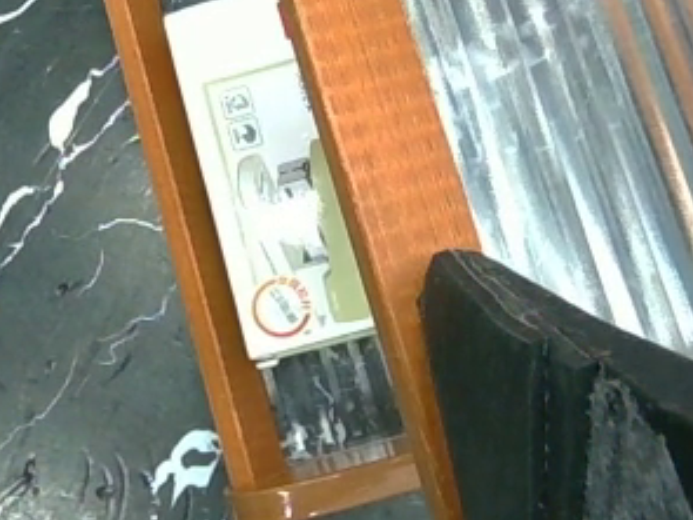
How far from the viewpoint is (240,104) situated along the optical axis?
0.278 m

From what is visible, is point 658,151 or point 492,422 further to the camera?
point 658,151

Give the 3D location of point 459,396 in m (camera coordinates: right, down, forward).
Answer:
(0.015, 0.019, 0.138)

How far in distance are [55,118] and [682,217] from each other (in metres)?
0.214

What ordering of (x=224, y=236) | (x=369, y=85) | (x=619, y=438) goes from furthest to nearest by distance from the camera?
(x=224, y=236), (x=369, y=85), (x=619, y=438)

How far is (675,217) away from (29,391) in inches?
8.75

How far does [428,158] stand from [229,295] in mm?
138

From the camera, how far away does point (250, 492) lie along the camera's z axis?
27.5cm

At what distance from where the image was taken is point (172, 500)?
1.006 ft

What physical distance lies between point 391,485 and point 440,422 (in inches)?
4.96

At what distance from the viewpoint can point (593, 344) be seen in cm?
10.7

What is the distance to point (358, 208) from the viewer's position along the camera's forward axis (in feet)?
0.519

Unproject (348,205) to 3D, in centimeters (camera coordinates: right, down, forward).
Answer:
(0.0, -0.9, 16.0)

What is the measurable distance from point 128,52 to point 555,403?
219 mm

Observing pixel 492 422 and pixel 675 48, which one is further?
pixel 675 48

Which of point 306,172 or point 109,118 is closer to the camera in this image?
point 306,172

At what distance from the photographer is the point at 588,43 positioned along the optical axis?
0.326m

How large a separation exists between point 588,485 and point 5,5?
0.927ft

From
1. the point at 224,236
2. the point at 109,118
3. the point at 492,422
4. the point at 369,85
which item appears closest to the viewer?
the point at 492,422

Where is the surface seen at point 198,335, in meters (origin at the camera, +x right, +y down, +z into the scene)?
(-0.046, 0.023, 0.284)

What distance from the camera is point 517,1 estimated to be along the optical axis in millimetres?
325

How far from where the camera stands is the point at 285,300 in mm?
274

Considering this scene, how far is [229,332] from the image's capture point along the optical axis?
0.937 ft
